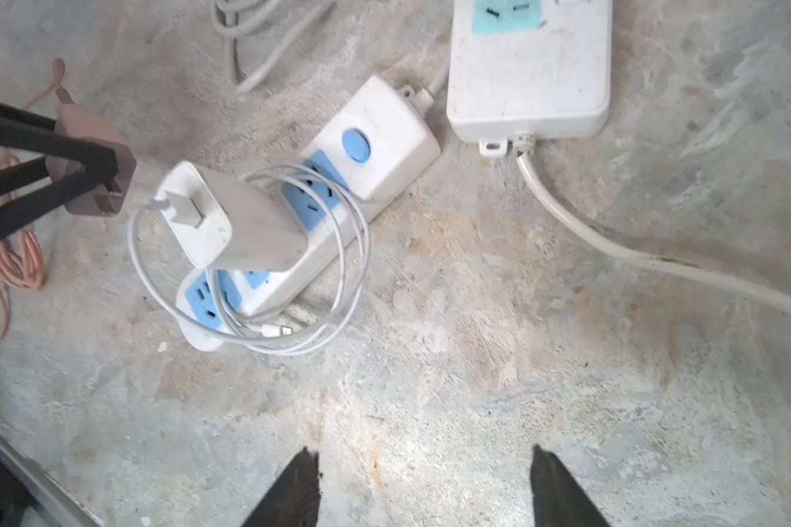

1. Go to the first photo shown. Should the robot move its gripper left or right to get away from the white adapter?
left
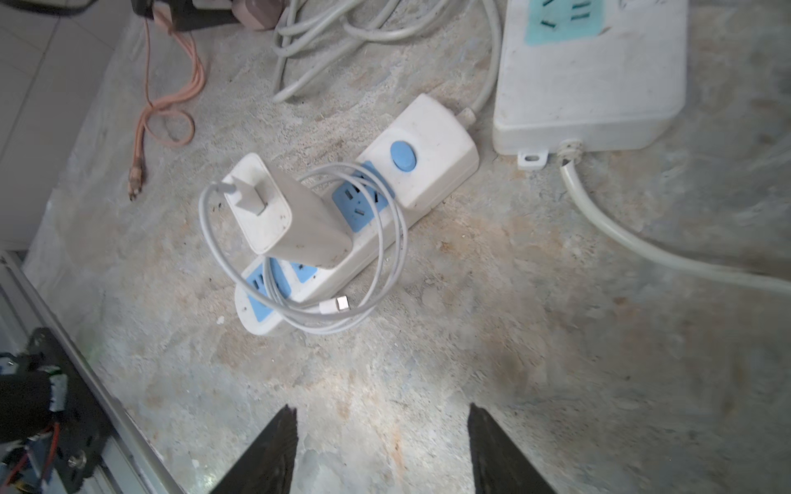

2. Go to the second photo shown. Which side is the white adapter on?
right
